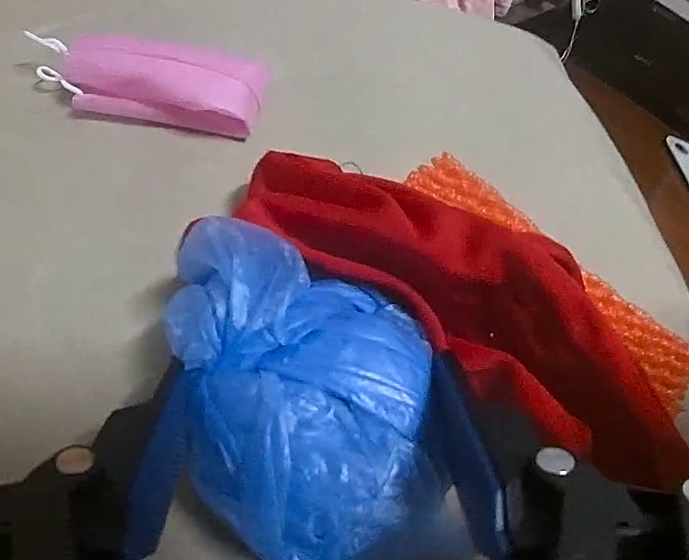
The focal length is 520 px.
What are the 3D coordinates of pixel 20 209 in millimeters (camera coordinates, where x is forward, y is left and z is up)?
(159, 117, 24)

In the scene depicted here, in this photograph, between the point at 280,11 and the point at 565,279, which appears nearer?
the point at 565,279

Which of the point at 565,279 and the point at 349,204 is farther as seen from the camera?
the point at 349,204

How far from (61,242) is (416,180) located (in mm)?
129

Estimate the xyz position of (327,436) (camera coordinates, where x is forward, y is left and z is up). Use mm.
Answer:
(99, 3, -31)

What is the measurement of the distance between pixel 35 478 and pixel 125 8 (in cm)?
29.1

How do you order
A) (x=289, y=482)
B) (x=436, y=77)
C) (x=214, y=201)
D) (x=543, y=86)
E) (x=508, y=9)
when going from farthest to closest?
(x=508, y=9), (x=543, y=86), (x=436, y=77), (x=214, y=201), (x=289, y=482)

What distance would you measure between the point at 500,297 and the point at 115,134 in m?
0.16

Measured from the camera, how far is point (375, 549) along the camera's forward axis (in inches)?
3.87

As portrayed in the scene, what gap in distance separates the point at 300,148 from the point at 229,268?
0.353 ft

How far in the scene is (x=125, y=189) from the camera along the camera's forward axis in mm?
175

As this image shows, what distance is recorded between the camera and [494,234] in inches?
4.83

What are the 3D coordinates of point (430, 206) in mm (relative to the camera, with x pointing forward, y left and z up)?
(130, -22, 19)

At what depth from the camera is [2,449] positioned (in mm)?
111

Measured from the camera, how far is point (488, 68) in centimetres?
29.5

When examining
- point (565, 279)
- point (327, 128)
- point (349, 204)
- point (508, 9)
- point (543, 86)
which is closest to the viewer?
point (565, 279)

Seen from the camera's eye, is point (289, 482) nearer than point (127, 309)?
Yes

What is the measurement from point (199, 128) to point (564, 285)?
0.492ft

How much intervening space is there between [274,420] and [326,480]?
1.6cm

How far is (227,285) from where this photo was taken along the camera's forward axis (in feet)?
0.37

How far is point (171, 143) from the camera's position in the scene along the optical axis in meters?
0.19

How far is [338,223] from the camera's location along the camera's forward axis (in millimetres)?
134

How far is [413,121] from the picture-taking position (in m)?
0.24
